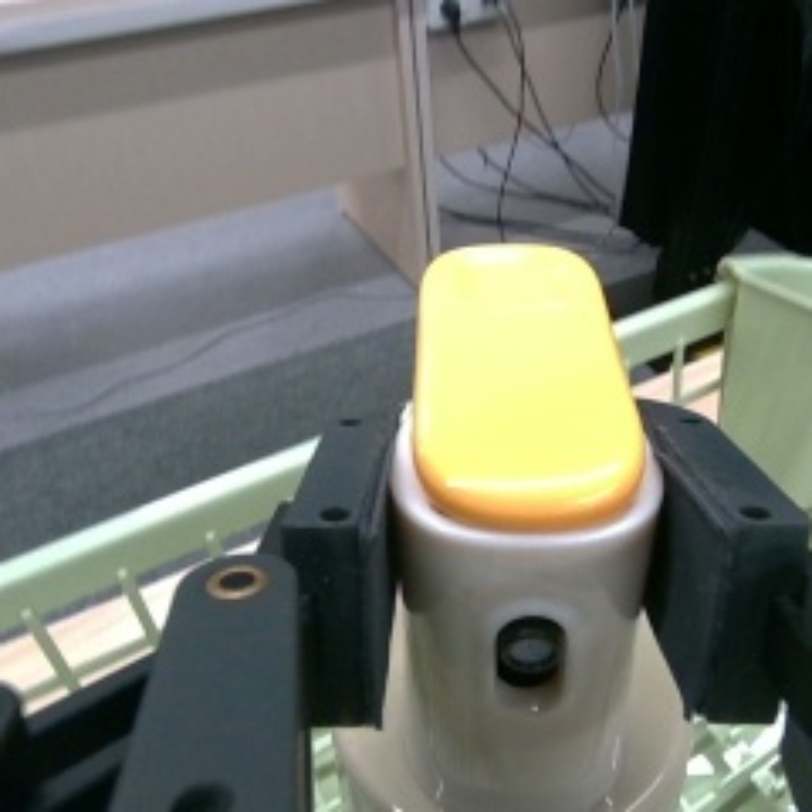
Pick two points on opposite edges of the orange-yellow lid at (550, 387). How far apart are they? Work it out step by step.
Actual span ≈ 2.6 cm
Opposite edges: (414, 387), (627, 387)
Apparent span = 627 - 414 = 213 px
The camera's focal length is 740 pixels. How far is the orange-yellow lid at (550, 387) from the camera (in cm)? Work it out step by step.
Depth = focal length · actual span / apparent span = 740 · 2.6 / 213 = 9.0 cm
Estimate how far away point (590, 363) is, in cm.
9.1
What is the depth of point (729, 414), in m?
0.335
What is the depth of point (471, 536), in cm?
7.8
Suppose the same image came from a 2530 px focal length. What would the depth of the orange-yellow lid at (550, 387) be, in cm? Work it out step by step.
Depth = focal length · actual span / apparent span = 2530 · 2.6 / 213 = 30.9 cm
